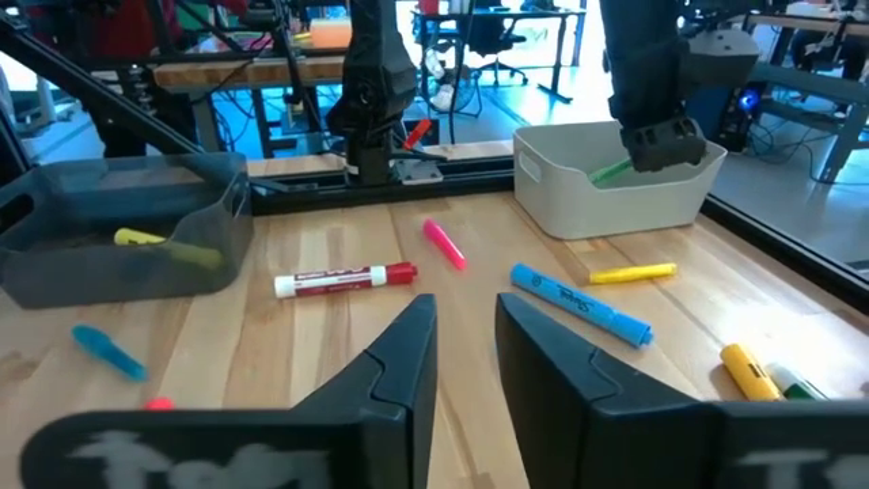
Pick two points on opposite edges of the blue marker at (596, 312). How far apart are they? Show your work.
True size: about 11.8 cm
Opposite edges: (513, 271), (651, 340)
Size in the image = sqrt((651 - 513)^2 + (340 - 271)^2) = 154 px
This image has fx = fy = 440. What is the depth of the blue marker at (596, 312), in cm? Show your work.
Distance from the camera = focal length * true size / size in the image = 440 * 11.8 / 154 = 33.7 cm
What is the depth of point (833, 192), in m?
2.465
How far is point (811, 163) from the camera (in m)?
2.827
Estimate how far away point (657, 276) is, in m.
0.396
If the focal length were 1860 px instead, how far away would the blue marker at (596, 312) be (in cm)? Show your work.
Distance from the camera = focal length * true size / size in the image = 1860 * 11.8 / 154 = 142.5 cm
